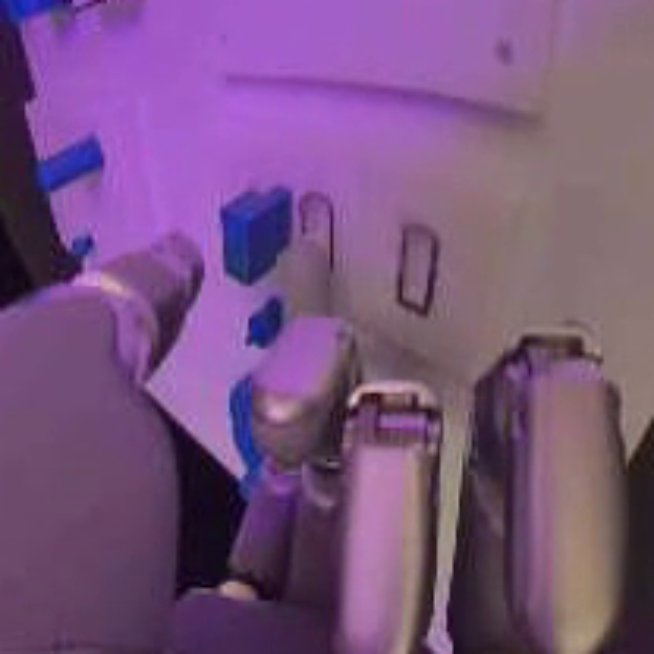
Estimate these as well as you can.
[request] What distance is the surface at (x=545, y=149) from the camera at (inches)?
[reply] 3.8 inches.
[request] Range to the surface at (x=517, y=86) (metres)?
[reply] 0.092 metres.
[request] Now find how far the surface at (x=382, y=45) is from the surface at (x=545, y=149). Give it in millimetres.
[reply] 46 millimetres.
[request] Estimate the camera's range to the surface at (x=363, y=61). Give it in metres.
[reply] 0.112 metres.
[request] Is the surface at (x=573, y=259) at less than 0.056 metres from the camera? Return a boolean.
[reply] False
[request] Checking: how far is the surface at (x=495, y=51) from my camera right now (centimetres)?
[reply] 9.2 centimetres.
